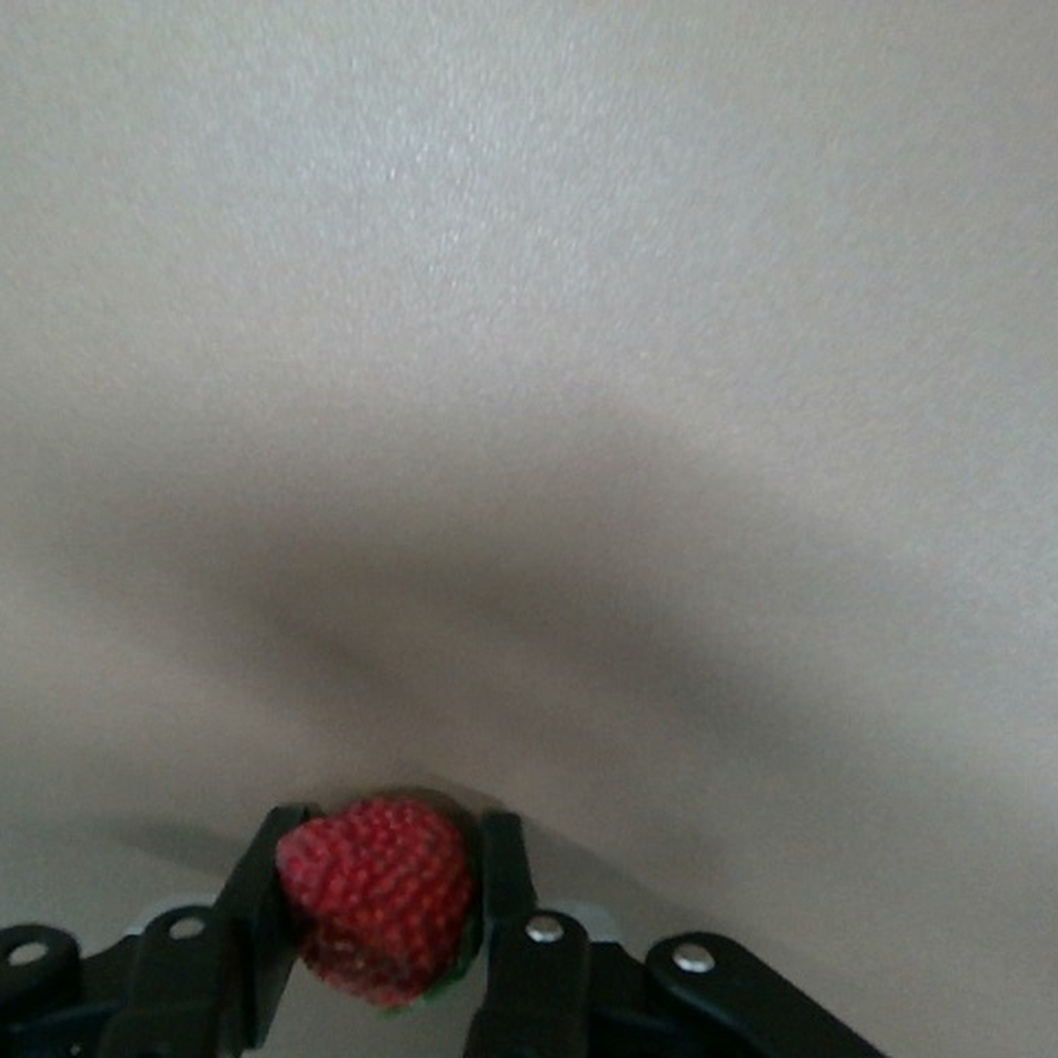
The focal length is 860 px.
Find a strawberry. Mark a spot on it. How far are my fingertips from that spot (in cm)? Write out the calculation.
Where the fingertips would meet: pixel (389, 861), depth ≈ 16.4 cm
Strawberry: pixel (375, 876), depth ≈ 13.0 cm
Forward = object depth - fingertip depth = 13.0 - 16.4 = -3.4 cm
Right of the fingertips ≈ 0.0 cm
Down from the fingertips ≈ -1.1 cm
Distance = sqrt(forward^2 + right^2 + down^2) = sqrt((-3.4)^2 + 0.0^2 + (-1.1)^2) = 3.6 cm
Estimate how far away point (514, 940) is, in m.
0.115
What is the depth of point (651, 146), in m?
0.132
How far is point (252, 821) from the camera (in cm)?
15.7
